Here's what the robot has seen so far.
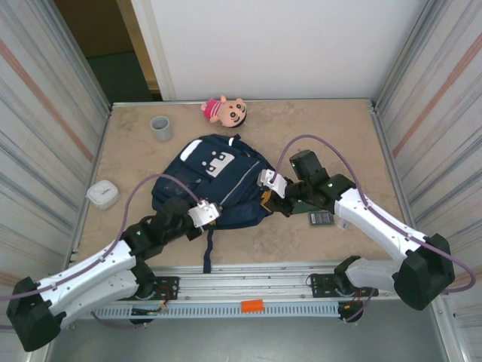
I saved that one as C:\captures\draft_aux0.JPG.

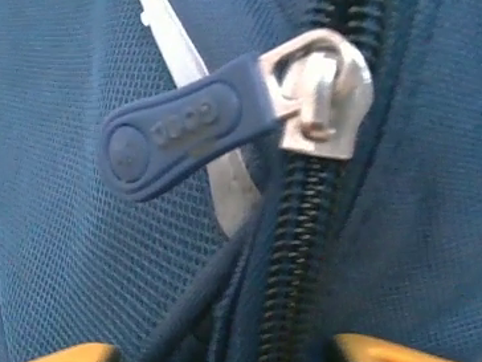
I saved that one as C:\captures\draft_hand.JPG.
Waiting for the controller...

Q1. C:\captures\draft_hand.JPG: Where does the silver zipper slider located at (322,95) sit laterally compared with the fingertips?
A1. 0.6 in to the right.

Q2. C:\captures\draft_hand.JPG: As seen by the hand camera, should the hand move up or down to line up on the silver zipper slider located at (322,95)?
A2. Up.

